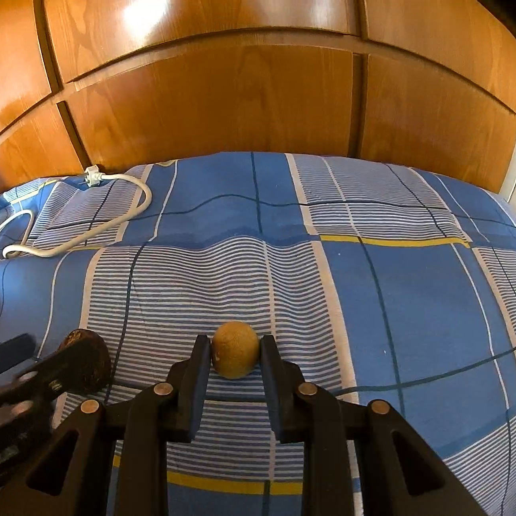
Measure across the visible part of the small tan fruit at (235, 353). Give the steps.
True span ≈ 2.9 cm
Edges: (235, 320), (235, 379)
Span in pixels = 379 - 320 = 59 px
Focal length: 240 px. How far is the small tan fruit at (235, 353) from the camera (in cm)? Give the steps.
Distance = focal length × true span / span in pixels = 240 × 2.9 / 59 = 11.8 cm
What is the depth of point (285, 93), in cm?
22.1
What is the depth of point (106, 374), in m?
0.120
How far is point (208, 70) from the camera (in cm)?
20.3
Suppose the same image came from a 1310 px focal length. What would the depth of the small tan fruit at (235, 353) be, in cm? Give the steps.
Distance = focal length × true span / span in pixels = 1310 × 2.9 / 59 = 64.4 cm
